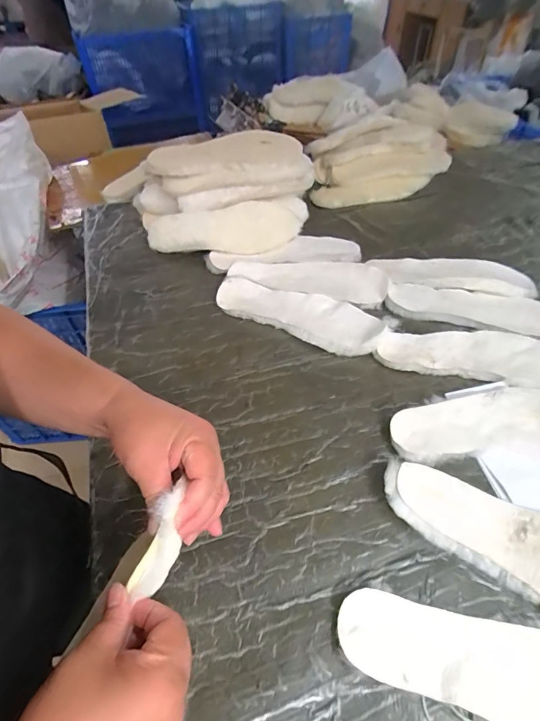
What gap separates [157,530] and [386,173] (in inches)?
35.25

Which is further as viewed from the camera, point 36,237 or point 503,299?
point 36,237

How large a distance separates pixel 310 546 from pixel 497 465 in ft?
0.782

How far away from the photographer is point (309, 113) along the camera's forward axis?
41.67 inches

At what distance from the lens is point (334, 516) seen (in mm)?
416

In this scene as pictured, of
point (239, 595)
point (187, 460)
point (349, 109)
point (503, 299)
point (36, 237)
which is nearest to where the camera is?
point (187, 460)

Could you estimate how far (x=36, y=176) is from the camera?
0.900 m

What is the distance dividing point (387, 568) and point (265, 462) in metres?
0.169

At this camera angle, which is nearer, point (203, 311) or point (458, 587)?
point (458, 587)

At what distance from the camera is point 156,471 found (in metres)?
0.295

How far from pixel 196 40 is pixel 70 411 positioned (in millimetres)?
2593

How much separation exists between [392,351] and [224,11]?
242.7 centimetres

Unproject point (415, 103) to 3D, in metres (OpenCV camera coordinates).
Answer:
(0.418, -0.738, 1.095)

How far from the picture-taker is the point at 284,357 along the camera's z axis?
566mm

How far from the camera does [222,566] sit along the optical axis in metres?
0.380

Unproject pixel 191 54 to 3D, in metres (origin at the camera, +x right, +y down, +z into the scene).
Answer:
(-0.452, -1.760, 2.193)

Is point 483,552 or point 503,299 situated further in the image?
point 503,299

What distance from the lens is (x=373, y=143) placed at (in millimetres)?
863

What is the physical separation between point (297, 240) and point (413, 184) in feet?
1.201

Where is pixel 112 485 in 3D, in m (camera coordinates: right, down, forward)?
(-0.176, 0.140, 0.426)

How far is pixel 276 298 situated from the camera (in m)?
0.620

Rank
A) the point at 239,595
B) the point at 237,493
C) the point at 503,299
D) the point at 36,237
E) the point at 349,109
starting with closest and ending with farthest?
the point at 239,595 < the point at 237,493 < the point at 503,299 < the point at 36,237 < the point at 349,109

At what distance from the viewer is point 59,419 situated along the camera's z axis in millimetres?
331
